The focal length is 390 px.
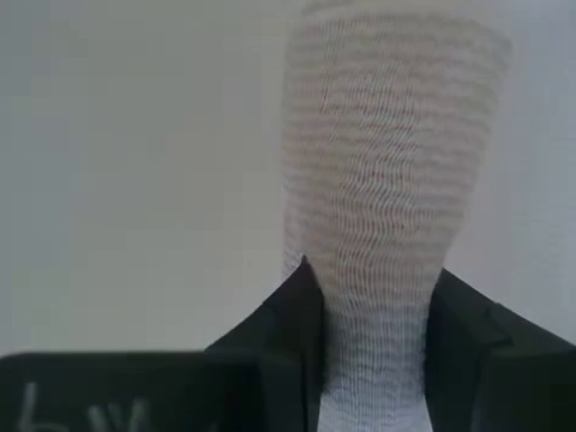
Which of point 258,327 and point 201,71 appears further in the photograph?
point 201,71

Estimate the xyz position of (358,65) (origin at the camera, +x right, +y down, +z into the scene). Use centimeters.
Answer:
(1.6, -3.5, 8.8)

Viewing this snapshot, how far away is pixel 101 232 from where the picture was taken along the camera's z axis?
20.3 cm

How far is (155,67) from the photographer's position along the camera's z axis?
196 millimetres

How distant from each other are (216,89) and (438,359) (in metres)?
0.176

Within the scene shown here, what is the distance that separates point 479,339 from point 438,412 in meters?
0.019

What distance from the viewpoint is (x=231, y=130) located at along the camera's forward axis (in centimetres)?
21.1

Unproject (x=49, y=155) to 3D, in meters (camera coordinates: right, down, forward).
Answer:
(-0.112, -0.029, 0.191)

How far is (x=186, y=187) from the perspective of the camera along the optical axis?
0.211 metres

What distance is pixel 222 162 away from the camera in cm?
21.4

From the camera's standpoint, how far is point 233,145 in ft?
0.700

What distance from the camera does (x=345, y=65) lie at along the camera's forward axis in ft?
0.294

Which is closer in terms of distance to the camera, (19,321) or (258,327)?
(258,327)

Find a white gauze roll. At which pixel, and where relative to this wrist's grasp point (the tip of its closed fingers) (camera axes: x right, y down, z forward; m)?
(385,156), offset (0.003, -0.032, -0.021)

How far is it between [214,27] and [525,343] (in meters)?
0.192

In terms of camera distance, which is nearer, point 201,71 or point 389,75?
point 389,75

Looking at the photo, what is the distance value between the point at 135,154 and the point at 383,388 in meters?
0.169

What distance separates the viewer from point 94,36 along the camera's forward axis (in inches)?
7.46
